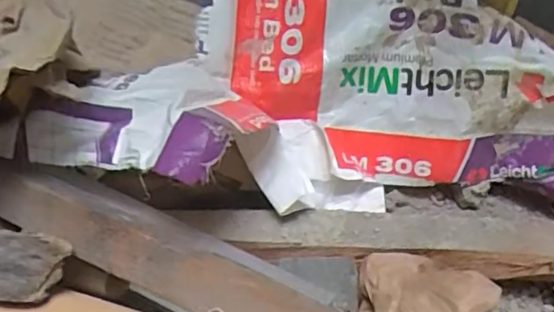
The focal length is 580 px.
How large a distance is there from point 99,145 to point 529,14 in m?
0.693

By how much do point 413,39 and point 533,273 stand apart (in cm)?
30.0

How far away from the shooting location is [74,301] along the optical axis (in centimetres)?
48.7

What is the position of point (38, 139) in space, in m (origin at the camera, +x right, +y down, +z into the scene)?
(-0.200, -0.013, 0.528)

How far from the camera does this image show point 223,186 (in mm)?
608

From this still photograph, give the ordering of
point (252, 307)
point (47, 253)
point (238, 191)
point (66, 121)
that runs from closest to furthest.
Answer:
point (252, 307) → point (47, 253) → point (66, 121) → point (238, 191)

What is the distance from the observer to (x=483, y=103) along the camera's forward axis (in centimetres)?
63.6

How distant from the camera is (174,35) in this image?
66.9 cm

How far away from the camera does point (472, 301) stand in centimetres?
49.7

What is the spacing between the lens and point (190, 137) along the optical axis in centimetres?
47.3

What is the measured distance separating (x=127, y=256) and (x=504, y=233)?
36.9 cm

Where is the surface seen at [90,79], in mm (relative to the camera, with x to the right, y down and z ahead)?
(-163, -67, 552)

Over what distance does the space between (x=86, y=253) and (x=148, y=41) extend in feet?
0.910

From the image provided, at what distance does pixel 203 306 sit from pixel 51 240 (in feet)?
0.443

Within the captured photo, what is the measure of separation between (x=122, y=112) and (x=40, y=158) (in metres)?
0.079

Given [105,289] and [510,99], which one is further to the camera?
[510,99]

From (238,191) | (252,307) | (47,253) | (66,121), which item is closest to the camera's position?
(252,307)

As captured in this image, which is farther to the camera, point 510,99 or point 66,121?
point 510,99

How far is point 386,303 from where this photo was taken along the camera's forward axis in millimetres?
514

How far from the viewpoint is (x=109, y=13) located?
715mm

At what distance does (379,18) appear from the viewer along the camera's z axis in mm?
668

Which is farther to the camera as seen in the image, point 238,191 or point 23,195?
point 238,191

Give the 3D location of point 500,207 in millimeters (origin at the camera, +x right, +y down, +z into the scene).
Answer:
(275, 62, 684)
